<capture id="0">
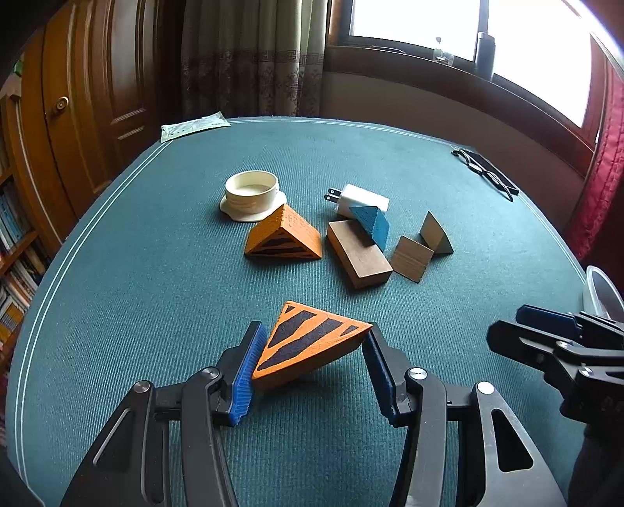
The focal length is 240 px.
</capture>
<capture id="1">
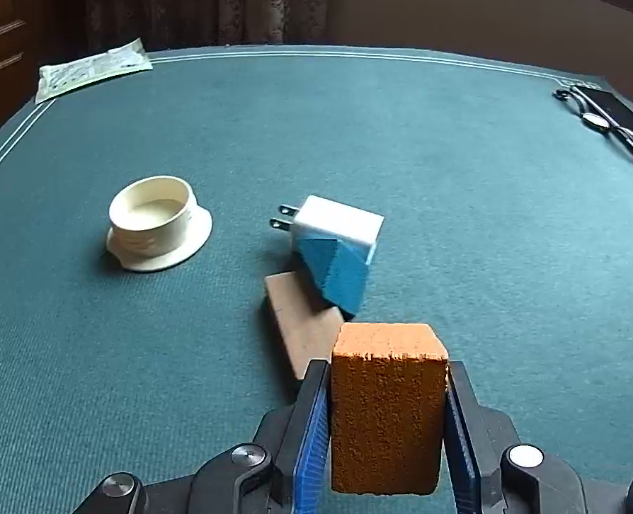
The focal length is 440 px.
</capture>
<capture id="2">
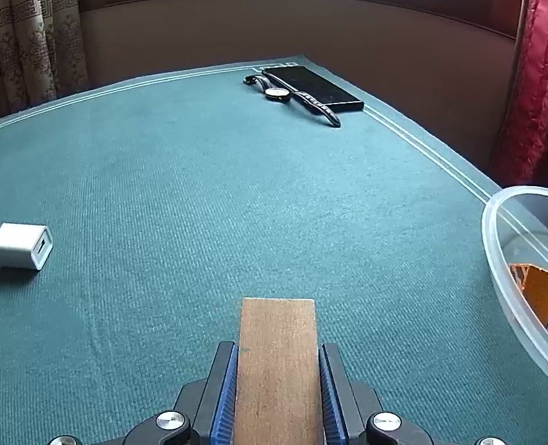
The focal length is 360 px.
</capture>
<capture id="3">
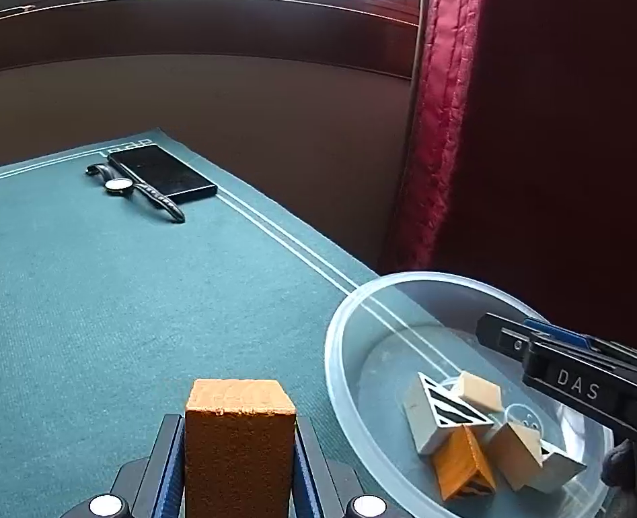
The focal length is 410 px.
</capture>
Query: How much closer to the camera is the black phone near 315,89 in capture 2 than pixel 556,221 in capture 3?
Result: 4.9 in
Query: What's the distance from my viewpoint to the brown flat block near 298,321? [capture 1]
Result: 7.4 in
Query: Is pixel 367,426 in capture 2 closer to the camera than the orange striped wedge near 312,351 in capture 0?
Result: yes
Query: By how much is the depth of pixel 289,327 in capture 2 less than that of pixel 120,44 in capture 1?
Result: 29.8 in
